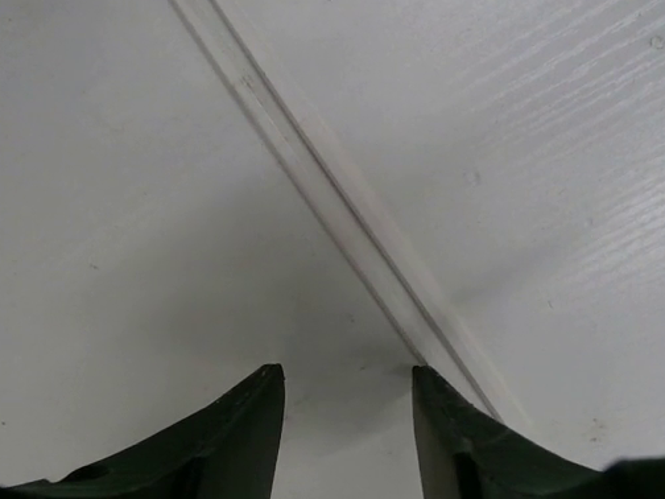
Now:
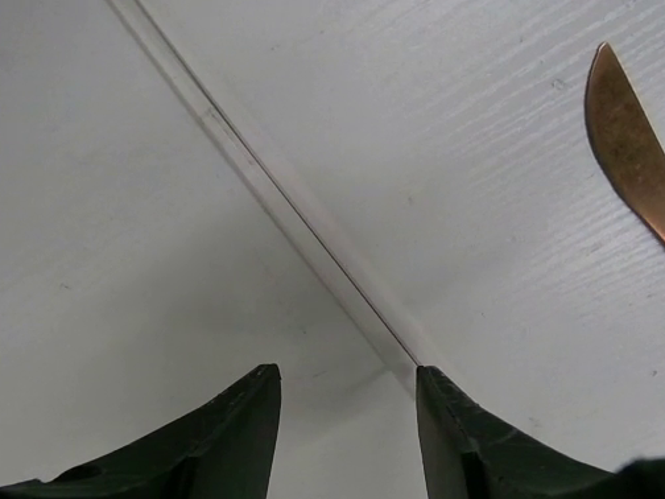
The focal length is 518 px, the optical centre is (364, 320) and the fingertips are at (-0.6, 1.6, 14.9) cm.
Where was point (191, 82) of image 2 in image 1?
[231, 42]
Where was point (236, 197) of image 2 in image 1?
[270, 176]
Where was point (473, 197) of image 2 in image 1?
[548, 173]
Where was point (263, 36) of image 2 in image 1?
out of view
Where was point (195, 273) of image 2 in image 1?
[224, 258]
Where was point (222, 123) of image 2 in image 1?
[260, 91]
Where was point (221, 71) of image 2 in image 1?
[264, 31]
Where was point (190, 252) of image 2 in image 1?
[220, 235]
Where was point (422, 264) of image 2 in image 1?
[481, 251]
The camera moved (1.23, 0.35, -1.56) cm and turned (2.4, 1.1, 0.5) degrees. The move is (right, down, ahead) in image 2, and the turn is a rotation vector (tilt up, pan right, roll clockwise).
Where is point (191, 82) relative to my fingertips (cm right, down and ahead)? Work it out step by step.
Match in image 1: (231, 42)
Lens distortion: small
Corrected for the turn = (231, 42) rotated by (-2.4, -1.1, -0.5) degrees = (221, 69)
Disparity in x = 221 − 191 = 30 px
Pixels from centre = 221 − 364 = -143 px
Depth = (focal length × move right − pixels from centre × move ahead) / disparity = (518 × 1.23 − (-143) × (-1.56)) / 30 = (637.14 − 223.08) / 30 = 414.06 / 30 = 13.8 cm
Right of the camera = (x − centre x) × depth / focal length = (191 − 364) × 13.8 / 518 = -4.6 cm
Down from the camera = (y − centre y) × depth / focal length = (82 − 320) × 13.8 / 518 = -6.3 cm
From the fingertips = (right, down, depth) − fingertips = (-4.6, -6.3, 13.8) − (-0.6, 1.6, 14.9) = (-4.0, -7.9, -1.1) cm
Between the fingers? no
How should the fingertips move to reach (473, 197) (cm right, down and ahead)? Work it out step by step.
Match in image 1: (548, 173)
Lens distortion: small
Corrected for the turn = (548, 173) rotated by (-2.4, -1.1, -0.5) degrees = (534, 196)
Disparity in x = 534 − 473 = 61 px
Pixels from centre = 534 − 364 = 170 px
Depth = (focal length × move right − pixels from centre × move ahead) / disparity = (518 × 1.23 − 170 × (-1.56)) / 61 = (637.14 − (-265.2)) / 61 = 902.34 / 61 = 14.8 cm
Right of the camera = (x − centre x) × depth / focal length = (473 − 364) × 14.8 / 518 = 3.1 cm
Down from the camera = (y − centre y) × depth / focal length = (197 − 320) × 14.8 / 518 = -3.5 cm
From the fingertips = (right, down, depth) − fingertips = (3.1, -3.5, 14.8) − (-0.6, 1.6, 14.9) = (3.7, -5.1, -0.1) cm
Between the fingers? no
